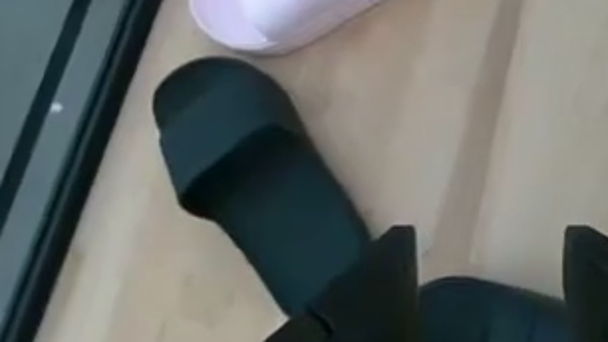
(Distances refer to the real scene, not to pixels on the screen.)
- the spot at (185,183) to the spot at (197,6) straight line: 15.8 cm
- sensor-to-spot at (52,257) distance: 56.9 cm
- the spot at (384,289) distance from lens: 8.1 cm
